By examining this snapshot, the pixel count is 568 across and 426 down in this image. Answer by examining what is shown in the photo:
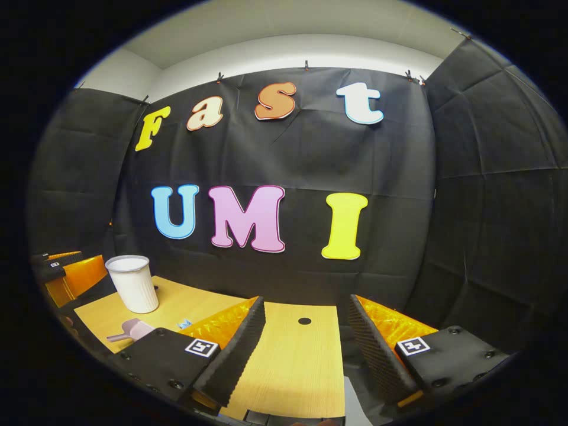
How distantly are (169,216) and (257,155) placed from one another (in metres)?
0.615

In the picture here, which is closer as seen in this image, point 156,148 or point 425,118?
point 425,118

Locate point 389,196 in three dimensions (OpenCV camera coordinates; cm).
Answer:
(45.0, -8.3, 72.6)

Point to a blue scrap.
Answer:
(184,325)

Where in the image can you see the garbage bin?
[133, 284]

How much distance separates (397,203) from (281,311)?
760 mm

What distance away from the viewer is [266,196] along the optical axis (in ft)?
2.718

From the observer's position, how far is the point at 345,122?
763mm

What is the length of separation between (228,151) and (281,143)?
261 mm

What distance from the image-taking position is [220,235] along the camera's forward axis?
87.2cm

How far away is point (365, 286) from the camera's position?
75.6 cm

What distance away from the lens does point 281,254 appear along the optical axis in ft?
2.707

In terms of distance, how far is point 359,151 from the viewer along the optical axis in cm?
75.3

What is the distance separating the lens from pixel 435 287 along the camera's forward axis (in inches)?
22.42

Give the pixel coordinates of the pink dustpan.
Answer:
(128, 331)

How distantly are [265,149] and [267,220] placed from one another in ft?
1.215

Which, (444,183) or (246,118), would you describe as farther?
(246,118)

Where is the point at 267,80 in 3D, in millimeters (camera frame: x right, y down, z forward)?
(-119, -854, 832)

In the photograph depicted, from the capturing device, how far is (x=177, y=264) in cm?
93.3
